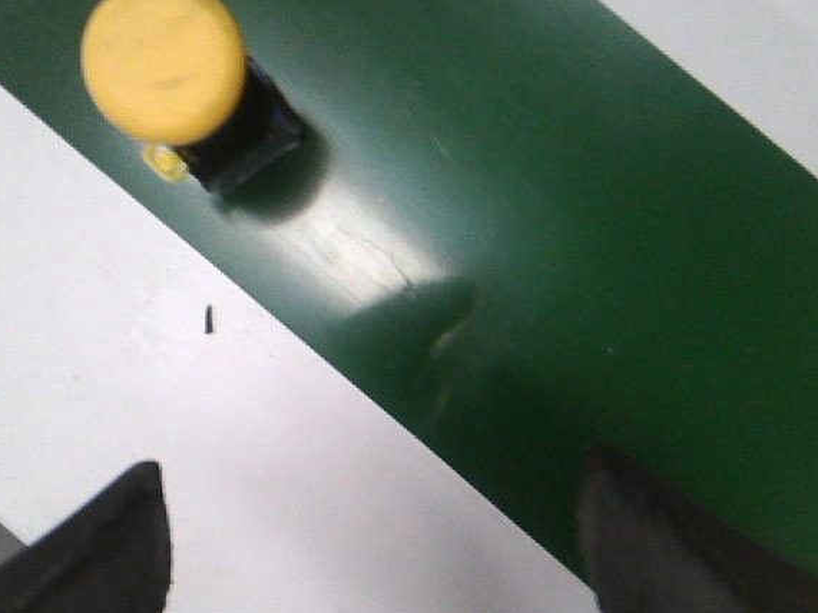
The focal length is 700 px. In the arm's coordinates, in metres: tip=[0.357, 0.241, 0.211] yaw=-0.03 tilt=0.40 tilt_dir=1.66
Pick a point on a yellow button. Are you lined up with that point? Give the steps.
Yellow button: pixel (164, 49)
Spot straight below the gripper: (401, 426)
Gap right in the image ~ -0.042 m
Gap up in the image ~ 0.085 m
Image right, in the arm's axes = (cos(yaw), sin(yaw)) = (cos(-0.03), sin(-0.03)) = (1.000, -0.030)
Image up, in the arm's axes = (-sin(yaw), cos(yaw)) = (0.030, 1.000)
Move = gap right * image right + gap up * image up = -0.042 * (1.000, -0.030) + 0.085 * (0.030, 1.000) = (-0.039, 0.086) m
Target = tip + move = (0.357, 0.241) + (-0.039, 0.086) = (0.318, 0.327) m
Length of the move = sqrt((-0.039)**2 + 0.086**2) = 0.094 m
Lined up (within 0.02 m)? 0.094 >= 0.02, so no
